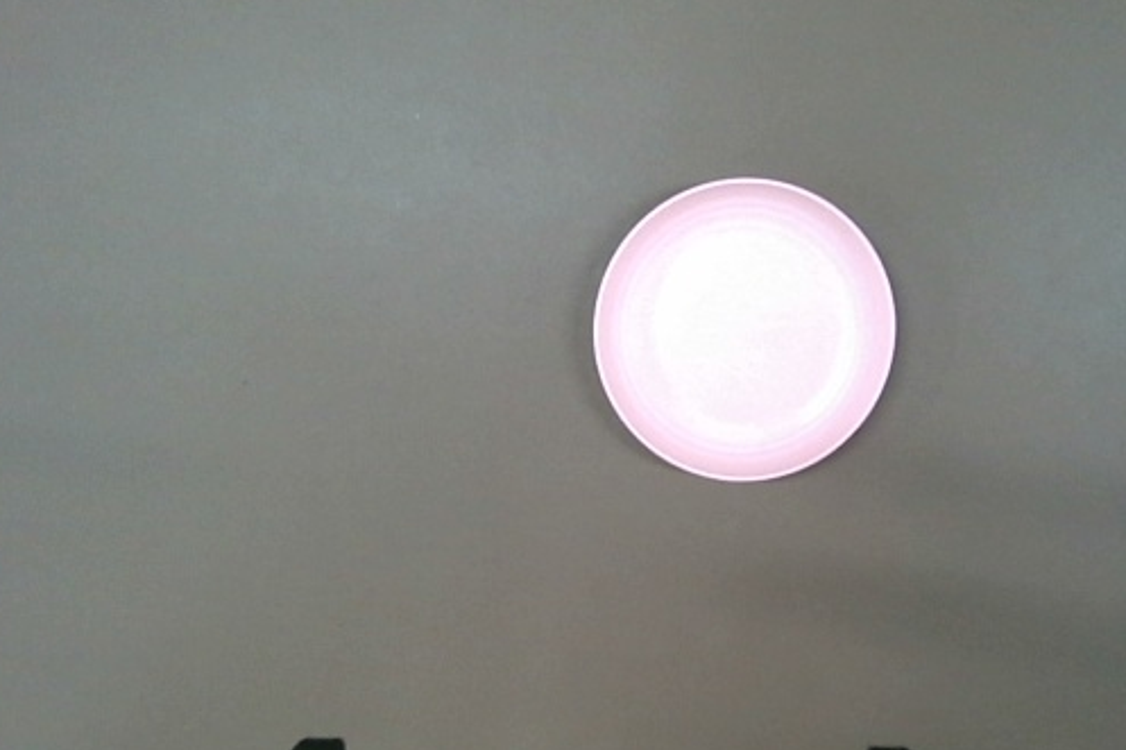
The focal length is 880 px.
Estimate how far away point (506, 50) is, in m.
0.58
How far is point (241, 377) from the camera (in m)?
0.62
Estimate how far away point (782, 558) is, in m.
0.63
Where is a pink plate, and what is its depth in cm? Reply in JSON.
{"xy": [741, 313], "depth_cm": 59.3}
